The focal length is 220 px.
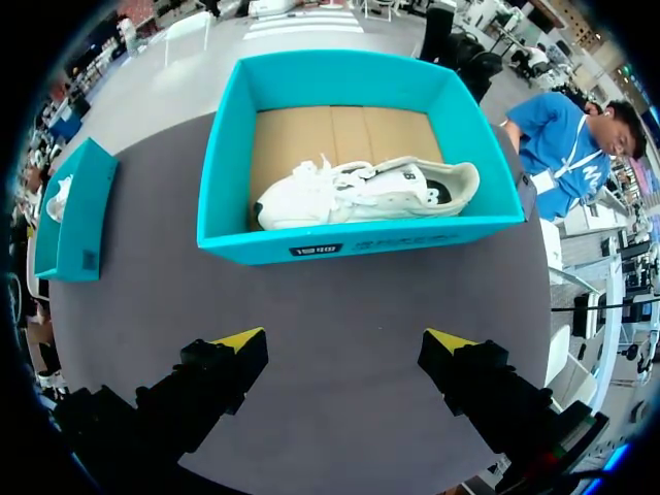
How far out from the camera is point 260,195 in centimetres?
30.8

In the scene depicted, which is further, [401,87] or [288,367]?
[401,87]

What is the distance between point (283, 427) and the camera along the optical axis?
256 millimetres

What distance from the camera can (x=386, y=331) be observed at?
304 mm

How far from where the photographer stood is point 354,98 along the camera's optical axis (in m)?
0.336

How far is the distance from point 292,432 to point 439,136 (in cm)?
60.0

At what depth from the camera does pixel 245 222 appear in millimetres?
288

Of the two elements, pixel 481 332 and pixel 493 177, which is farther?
pixel 481 332

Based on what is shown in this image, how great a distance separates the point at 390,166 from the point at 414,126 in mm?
221

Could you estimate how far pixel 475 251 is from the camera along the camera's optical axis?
1.134 ft

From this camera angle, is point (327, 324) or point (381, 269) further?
point (381, 269)

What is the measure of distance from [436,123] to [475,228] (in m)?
0.275

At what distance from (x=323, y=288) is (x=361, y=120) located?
0.310m

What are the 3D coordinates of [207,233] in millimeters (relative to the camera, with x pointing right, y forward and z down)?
(-124, 167, -18)

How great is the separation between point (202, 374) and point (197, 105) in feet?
5.150

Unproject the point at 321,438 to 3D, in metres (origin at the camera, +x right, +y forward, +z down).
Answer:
(-0.040, 0.259, 0.306)

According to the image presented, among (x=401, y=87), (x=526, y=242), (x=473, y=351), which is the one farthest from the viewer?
(x=526, y=242)

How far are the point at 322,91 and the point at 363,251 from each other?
296 millimetres

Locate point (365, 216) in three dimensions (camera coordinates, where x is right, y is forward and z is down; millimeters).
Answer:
(22, 230, -40)

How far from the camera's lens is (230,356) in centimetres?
7.0

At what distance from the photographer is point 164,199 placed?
0.288 m

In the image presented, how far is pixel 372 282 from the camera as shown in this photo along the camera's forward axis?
313mm

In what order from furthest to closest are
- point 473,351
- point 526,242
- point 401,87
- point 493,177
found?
1. point 526,242
2. point 401,87
3. point 493,177
4. point 473,351
